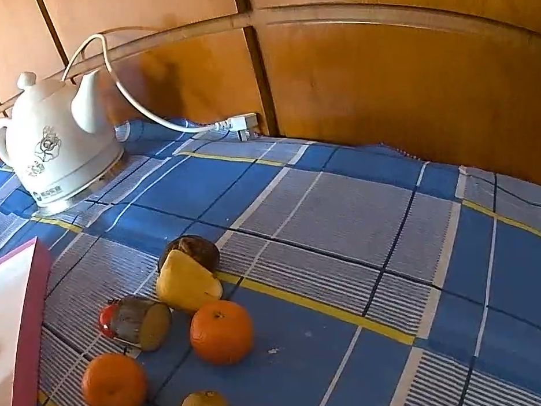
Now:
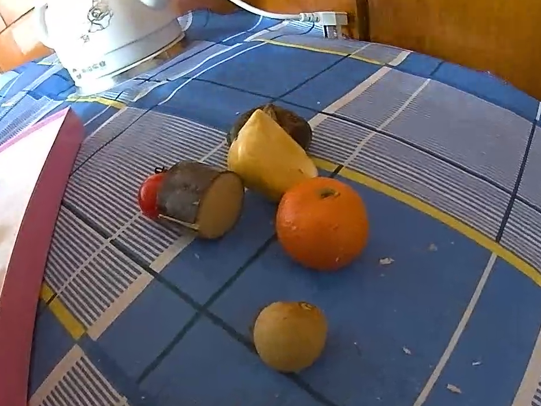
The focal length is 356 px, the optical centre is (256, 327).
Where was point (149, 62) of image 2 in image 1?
[96, 182]
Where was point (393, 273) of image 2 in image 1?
[279, 359]
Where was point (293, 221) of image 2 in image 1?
[198, 337]
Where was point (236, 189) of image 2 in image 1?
[165, 312]
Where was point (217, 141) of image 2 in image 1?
[152, 266]
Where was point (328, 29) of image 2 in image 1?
[241, 132]
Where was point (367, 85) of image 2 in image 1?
[268, 193]
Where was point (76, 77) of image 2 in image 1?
[37, 198]
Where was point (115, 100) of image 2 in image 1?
[72, 224]
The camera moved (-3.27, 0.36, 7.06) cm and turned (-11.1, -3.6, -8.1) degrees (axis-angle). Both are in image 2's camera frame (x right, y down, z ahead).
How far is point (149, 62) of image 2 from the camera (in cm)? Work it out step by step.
In image 1: (96, 182)
Lens distortion: too large to triangulate
Estimated depth ≈ 29.7 cm
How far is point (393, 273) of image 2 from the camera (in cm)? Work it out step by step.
In image 1: (279, 359)
Lens distortion: too large to triangulate
Estimated depth ≈ 14.6 cm
